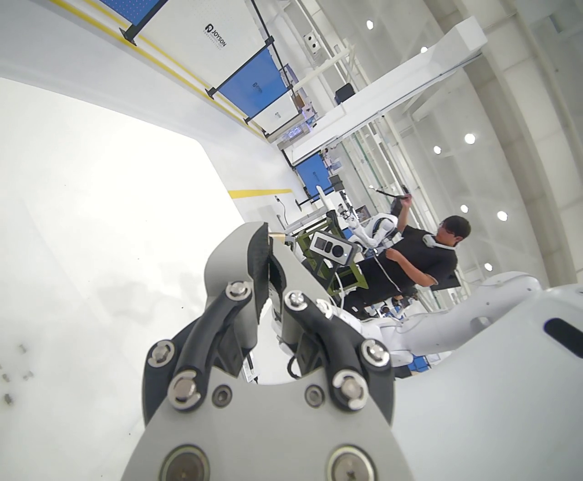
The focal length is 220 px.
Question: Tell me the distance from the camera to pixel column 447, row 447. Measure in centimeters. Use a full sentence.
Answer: The camera sees pixel column 447, row 447 at a depth of 21.3 cm.

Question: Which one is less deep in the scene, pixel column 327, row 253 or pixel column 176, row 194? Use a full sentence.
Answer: From the camera's viewpoint, the closer of pixel column 327, row 253 and pixel column 176, row 194 is pixel column 327, row 253.

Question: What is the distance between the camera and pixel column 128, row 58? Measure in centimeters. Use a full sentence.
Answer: Pixel column 128, row 58 appears at a camera distance of 170.1 cm.

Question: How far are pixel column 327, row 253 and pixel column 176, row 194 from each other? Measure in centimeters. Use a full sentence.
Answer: The direct distance between pixel column 327, row 253 and pixel column 176, row 194 works out to 39.2 cm.

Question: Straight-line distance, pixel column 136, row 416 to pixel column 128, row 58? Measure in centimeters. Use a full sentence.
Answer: Pixel column 128, row 58 lies at a distance from pixel column 136, row 416 of about 252.1 cm.

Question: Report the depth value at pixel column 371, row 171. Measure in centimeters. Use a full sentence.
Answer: The camera is separated from pixel column 371, row 171 by 678.5 cm.

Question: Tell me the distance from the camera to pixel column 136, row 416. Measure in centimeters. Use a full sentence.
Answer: The distance between the camera and pixel column 136, row 416 comes out to 26.2 cm.

